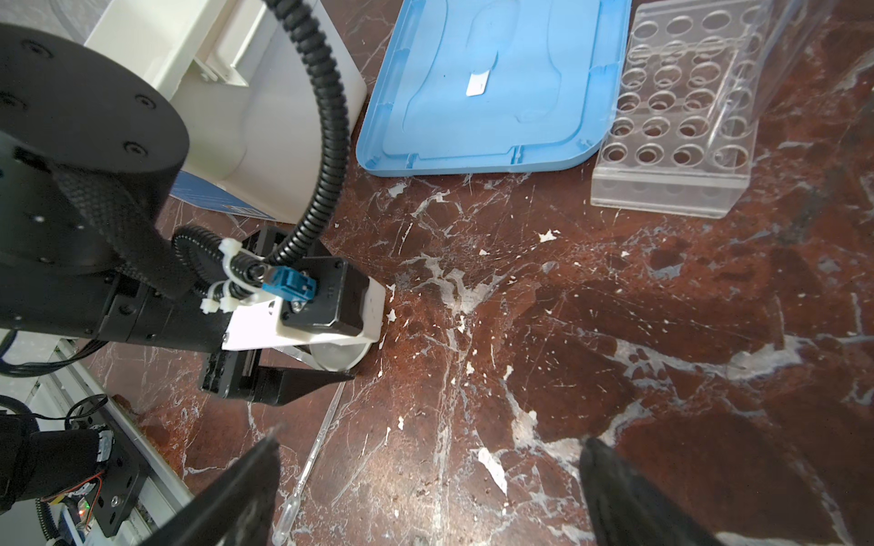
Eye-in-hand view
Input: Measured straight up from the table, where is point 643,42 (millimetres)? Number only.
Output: 30
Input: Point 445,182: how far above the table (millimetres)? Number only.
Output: 0
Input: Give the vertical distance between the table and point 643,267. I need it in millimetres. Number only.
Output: 0
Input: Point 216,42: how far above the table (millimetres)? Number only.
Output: 157
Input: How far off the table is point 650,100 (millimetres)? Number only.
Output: 31
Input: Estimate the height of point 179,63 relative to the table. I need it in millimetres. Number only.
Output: 169
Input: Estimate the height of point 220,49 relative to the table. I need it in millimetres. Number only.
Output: 155
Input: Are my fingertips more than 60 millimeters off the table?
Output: yes
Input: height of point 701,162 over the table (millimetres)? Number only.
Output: 32
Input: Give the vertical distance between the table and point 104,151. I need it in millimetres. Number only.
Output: 201
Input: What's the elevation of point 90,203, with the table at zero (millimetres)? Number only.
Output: 197
